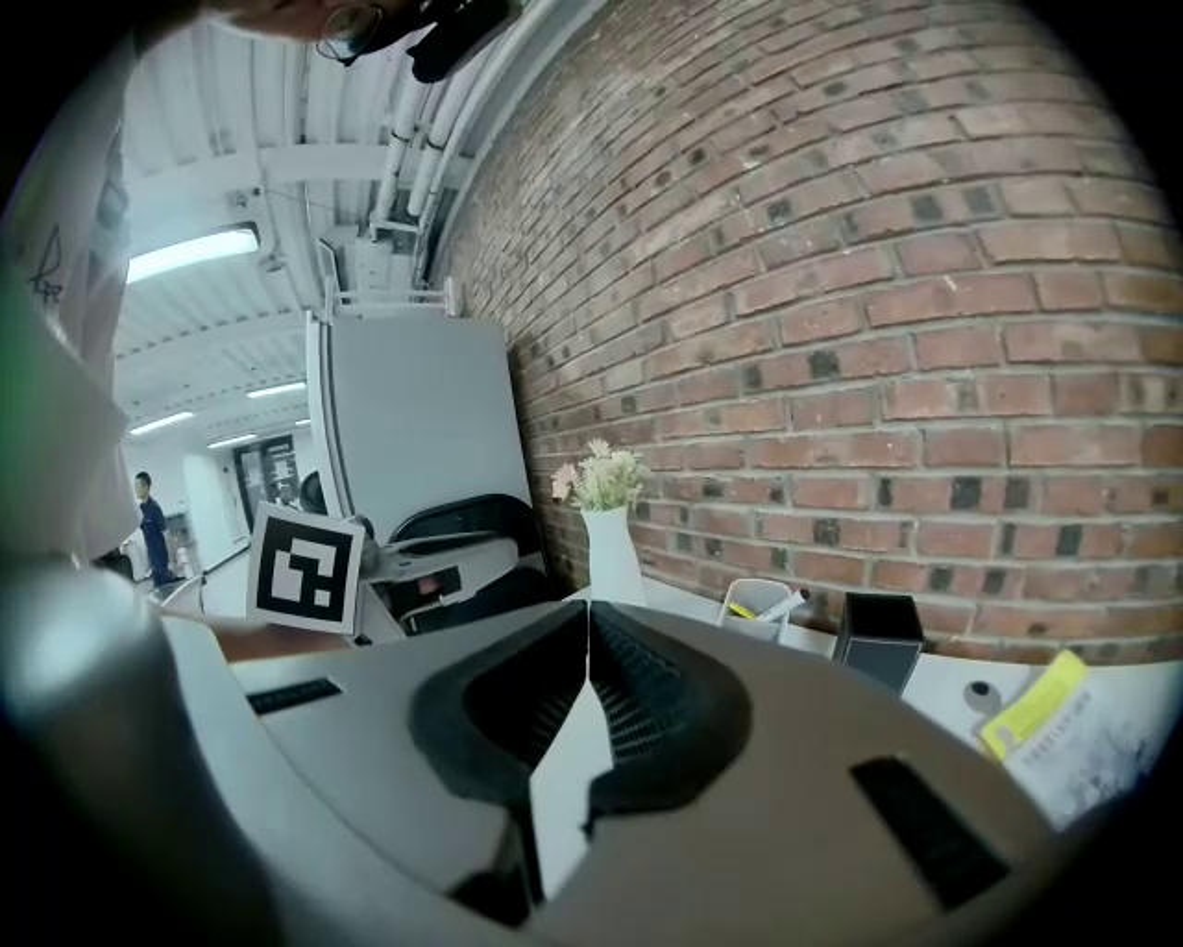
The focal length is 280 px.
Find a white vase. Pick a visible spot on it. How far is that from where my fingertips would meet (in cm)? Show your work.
Where the fingertips would meet: pixel (576, 600), depth: about 10.7 cm
White vase: pixel (614, 557), depth: about 43.7 cm
Ahead = object depth - fingertip depth = 43.7 - 10.7 = 33.0 cm
Right of the fingertips: about 4.1 cm
Down from the fingertips: about 9.0 cm
Total distance = sqrt(ahead^2 + right^2 + down^2) = sqrt(33.0^2 + 4.1^2 + 9.0^2) = 34.5 cm
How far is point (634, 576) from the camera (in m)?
0.448
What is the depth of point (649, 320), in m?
0.489
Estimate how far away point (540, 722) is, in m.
0.075
